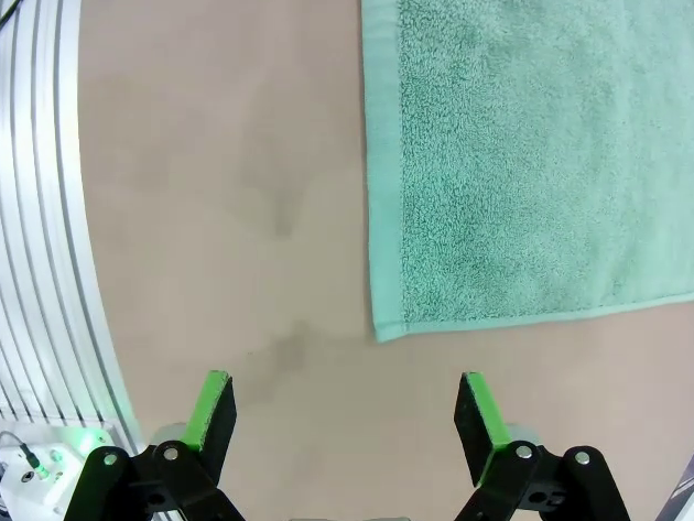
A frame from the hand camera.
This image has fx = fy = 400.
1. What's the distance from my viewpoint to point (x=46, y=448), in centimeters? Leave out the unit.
34.7
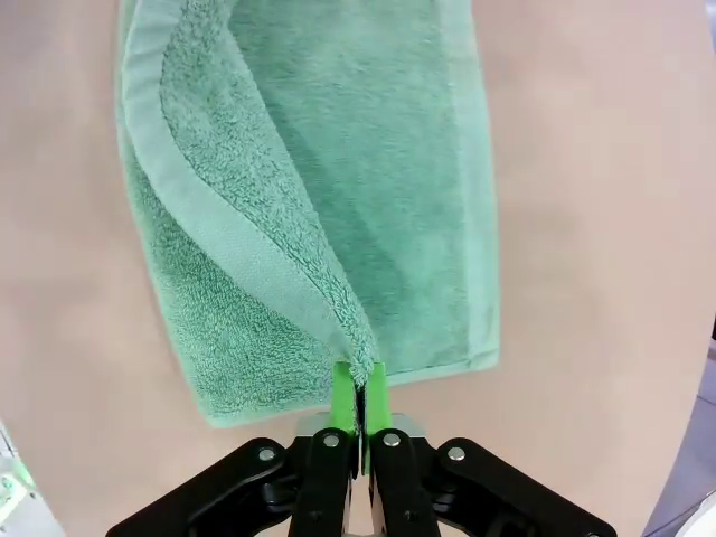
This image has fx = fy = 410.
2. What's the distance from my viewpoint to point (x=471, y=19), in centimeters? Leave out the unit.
18.2
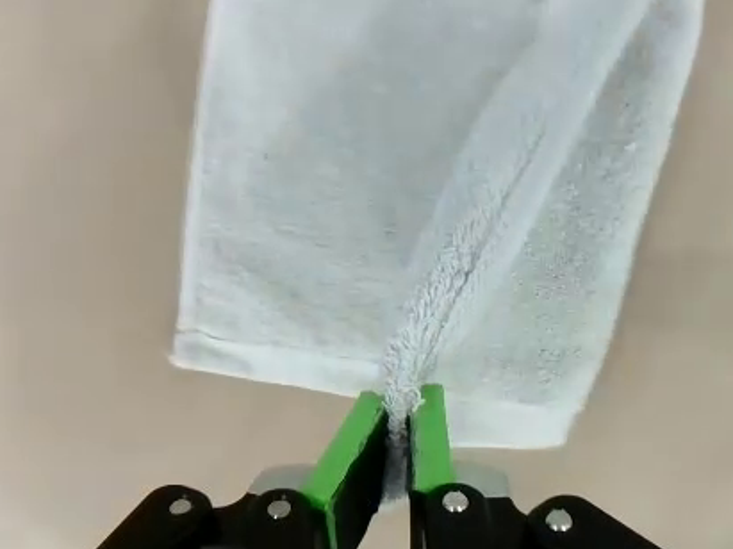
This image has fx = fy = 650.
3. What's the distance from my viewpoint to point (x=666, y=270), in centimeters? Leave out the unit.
26.1
